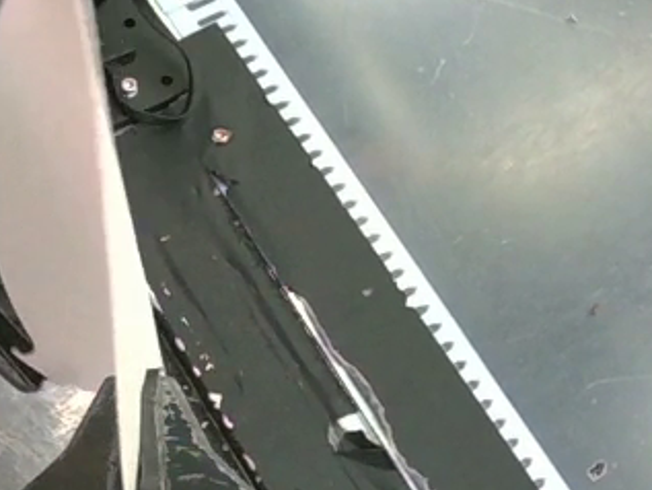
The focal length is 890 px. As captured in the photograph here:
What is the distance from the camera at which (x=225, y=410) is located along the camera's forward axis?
41.8cm

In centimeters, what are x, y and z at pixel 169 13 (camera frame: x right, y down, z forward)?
(-8.7, -12.8, 49.1)

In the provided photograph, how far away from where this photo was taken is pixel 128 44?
46.1cm

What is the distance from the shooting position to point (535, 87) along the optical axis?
52.7 centimetres

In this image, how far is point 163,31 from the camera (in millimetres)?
475

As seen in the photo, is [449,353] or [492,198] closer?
[449,353]

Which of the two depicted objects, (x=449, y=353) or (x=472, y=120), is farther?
(x=472, y=120)

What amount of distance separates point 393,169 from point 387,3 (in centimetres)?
10.5

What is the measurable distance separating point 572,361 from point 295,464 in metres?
0.152

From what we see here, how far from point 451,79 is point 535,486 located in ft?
0.725

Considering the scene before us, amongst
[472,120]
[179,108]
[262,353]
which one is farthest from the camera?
[472,120]

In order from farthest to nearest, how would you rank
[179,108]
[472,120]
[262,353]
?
[472,120] > [179,108] > [262,353]

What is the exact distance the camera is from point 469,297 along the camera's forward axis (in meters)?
0.470

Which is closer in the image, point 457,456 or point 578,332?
point 457,456

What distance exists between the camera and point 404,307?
1.500 ft

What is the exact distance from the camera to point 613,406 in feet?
1.532

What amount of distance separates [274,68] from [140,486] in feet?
1.361

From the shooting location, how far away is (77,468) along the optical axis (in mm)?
97

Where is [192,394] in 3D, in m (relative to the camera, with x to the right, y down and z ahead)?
(-0.065, 0.072, 0.423)

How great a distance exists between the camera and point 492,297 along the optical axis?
47.3cm

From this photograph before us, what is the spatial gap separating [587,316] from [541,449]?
2.97 inches

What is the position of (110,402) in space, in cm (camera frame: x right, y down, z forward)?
(-3.1, 2.3, 12.4)

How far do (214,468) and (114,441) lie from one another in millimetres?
15
